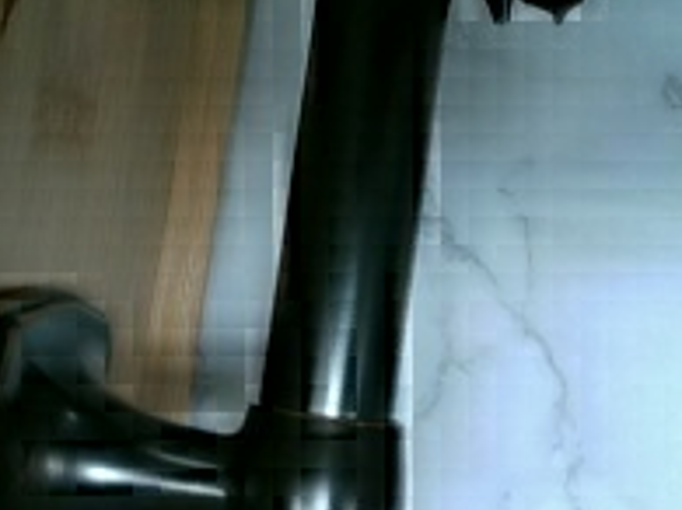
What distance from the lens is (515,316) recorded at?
0.25 meters

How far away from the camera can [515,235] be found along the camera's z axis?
247 millimetres

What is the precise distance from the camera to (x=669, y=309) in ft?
0.80

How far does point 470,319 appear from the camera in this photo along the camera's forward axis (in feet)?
0.81

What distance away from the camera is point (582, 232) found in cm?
24.5

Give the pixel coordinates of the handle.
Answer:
(351, 253)

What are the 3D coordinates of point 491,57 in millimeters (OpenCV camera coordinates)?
(35, -45, 248)

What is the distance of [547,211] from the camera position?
24.6 centimetres

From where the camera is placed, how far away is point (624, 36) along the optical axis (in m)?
0.24

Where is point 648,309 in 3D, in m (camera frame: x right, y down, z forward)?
(0.068, 0.012, 0.243)

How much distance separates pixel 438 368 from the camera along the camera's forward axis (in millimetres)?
248

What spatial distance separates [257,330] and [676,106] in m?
0.11

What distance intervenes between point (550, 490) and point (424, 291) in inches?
2.05

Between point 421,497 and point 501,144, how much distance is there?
0.270ft
